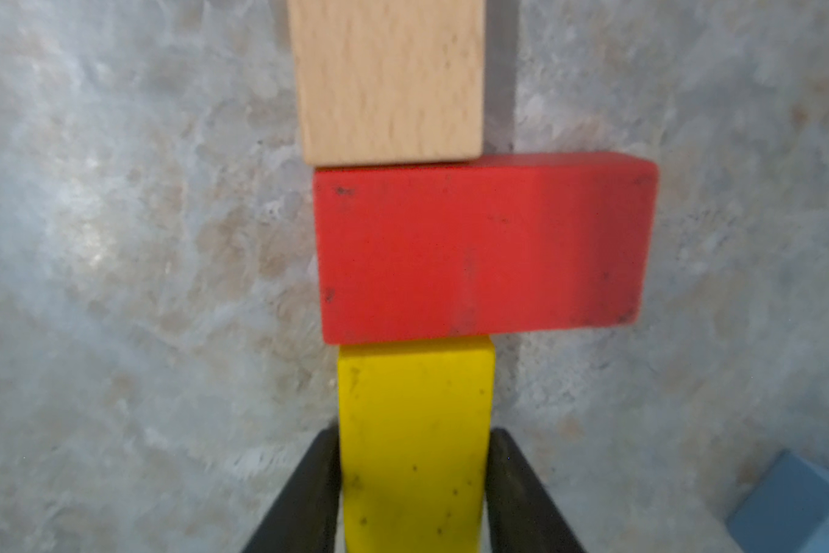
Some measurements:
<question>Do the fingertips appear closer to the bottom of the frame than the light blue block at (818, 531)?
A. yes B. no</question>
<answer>B</answer>
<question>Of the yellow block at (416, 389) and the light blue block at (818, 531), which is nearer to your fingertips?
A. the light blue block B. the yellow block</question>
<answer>B</answer>
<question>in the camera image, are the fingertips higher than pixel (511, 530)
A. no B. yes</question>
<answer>B</answer>
